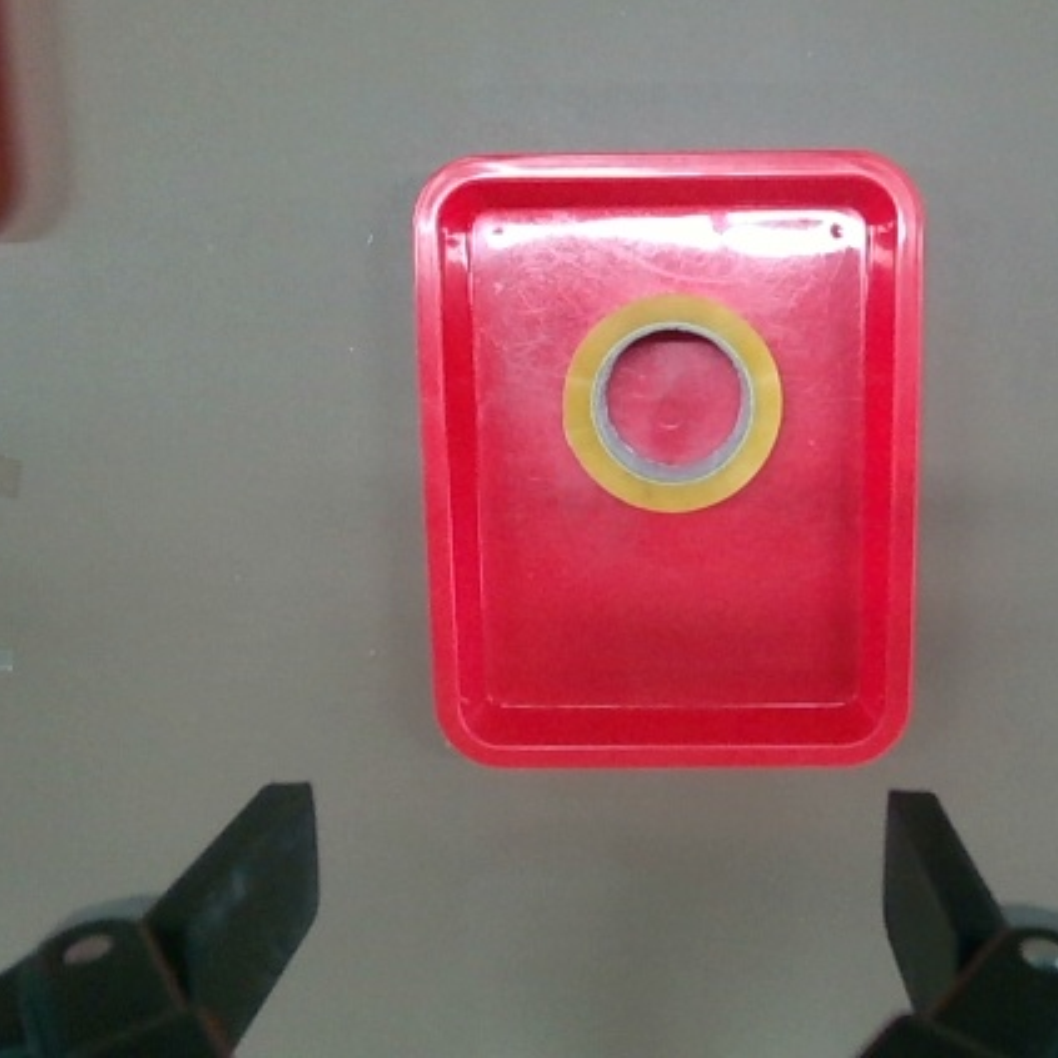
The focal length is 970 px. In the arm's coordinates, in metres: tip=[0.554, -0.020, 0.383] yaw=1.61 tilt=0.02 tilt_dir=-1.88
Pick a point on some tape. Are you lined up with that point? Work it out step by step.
Tape: pixel (649, 483)
Spot straight below the gripper: (660, 507)
Gap right in the picture ≈ -0.006 m
Gap up in the picture ≈ 0.012 m
Picture right, in the arm's axes = (cos(yaw), sin(yaw)) = (cos(1.61), sin(1.61)) = (-0.039, 0.999)
Picture up, in the arm's axes = (-sin(yaw), cos(yaw)) = (-0.999, -0.039)
Move = gap right × picture right + gap up × picture up = -0.006 × (-0.039, 0.999) + 0.012 × (-0.999, -0.039) = (-0.012, -0.006) m
New position = tip + move = (0.554, -0.020) + (-0.012, -0.006) = (0.542, -0.026) m
Distance to move = √((-0.012)² + (-0.006)²) = 0.013 m
Lined up (within 0.02 m)? 0.013 < 0.02, so yes
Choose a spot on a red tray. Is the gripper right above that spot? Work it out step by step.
Red tray: pixel (671, 346)
Spot straight below the gripper: (660, 507)
Gap right in the picture ≈ 0.005 m
Gap up in the picture ≈ 0.083 m
Picture right, in the arm's axes = (cos(yaw), sin(yaw)) = (cos(1.61), sin(1.61)) = (-0.039, 0.999)
Picture up, in the arm's axes = (-sin(yaw), cos(yaw)) = (-0.999, -0.039)
Move = gap right × picture right + gap up × picture up = 0.005 × (-0.039, 0.999) + 0.083 × (-0.999, -0.039) = (-0.083, 0.002) m
New position = tip + move = (0.554, -0.020) + (-0.083, 0.002) = (0.471, -0.018) m
Distance to move = √((-0.083)² + 0.002²) = 0.083 m
Lined up (within 0.02 m)? 0.083 ≥ 0.02, so no
